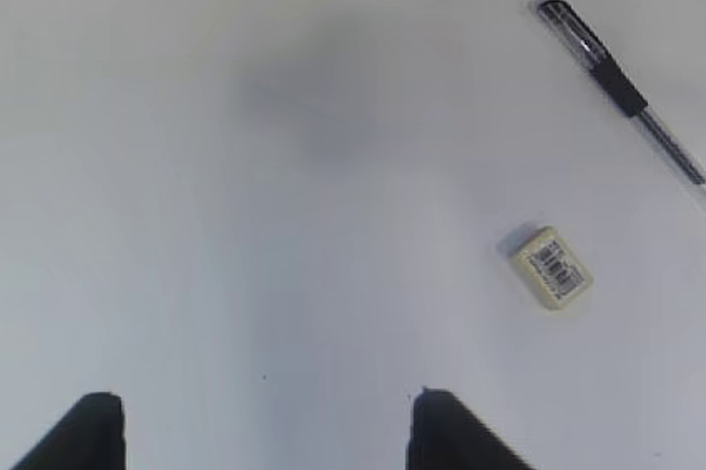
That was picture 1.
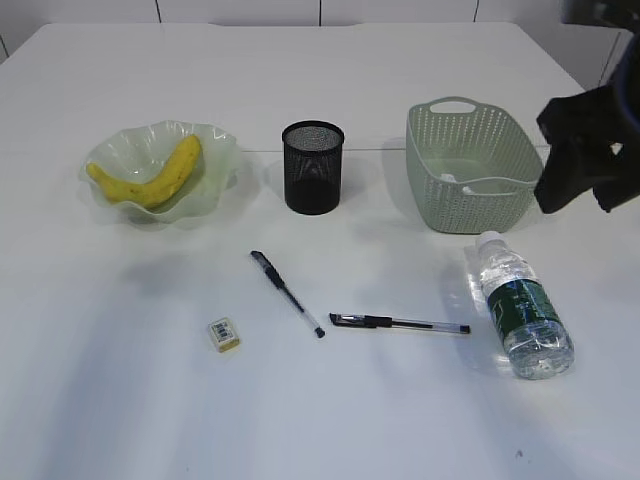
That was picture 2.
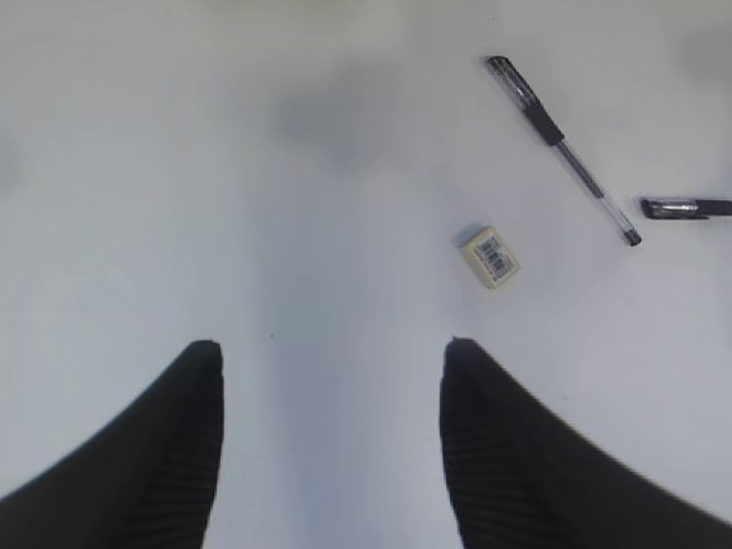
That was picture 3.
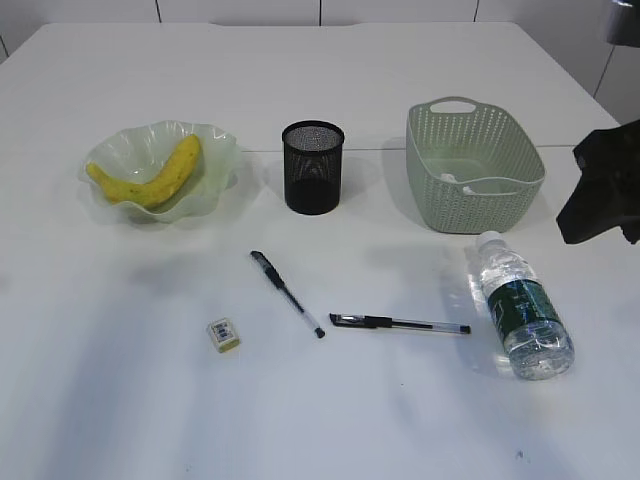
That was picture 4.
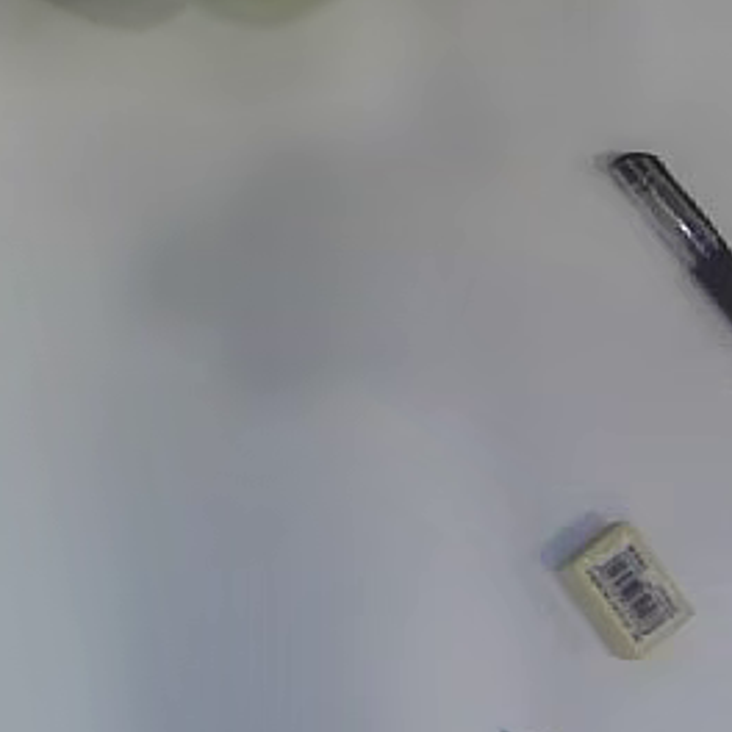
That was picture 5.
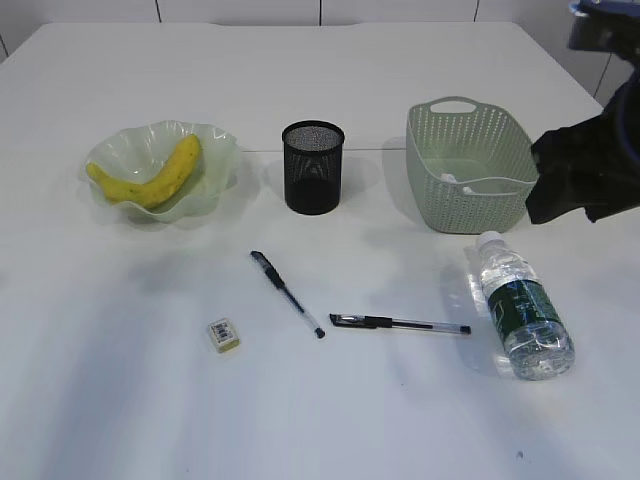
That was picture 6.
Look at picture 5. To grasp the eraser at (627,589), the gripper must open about 3 cm.
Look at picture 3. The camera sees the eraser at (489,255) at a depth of 37 cm.
